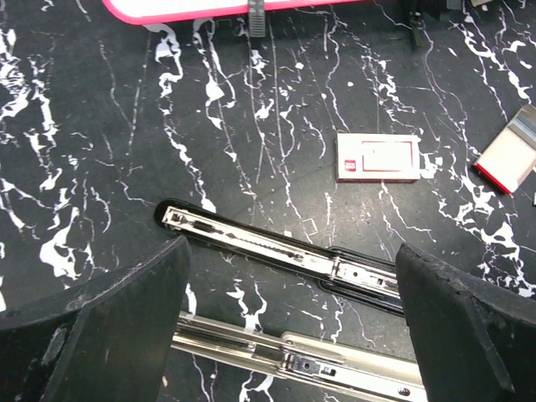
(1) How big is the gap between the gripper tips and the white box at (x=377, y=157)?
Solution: 17.8 cm
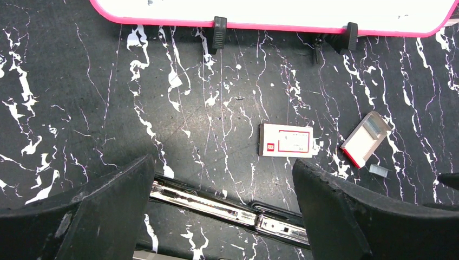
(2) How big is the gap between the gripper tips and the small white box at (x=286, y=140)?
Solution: 15.9 cm
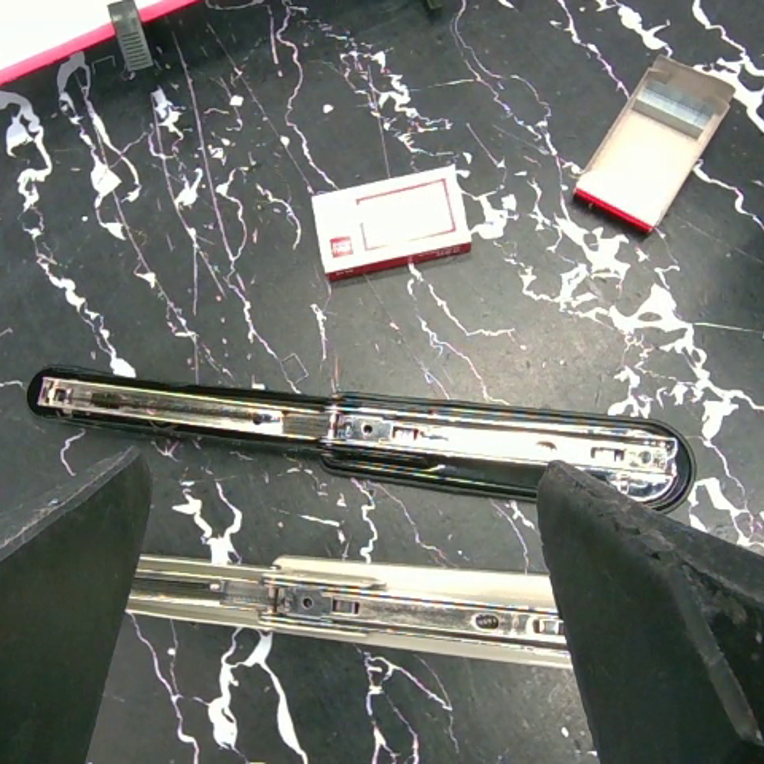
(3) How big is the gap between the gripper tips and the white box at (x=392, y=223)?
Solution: 19.3 cm
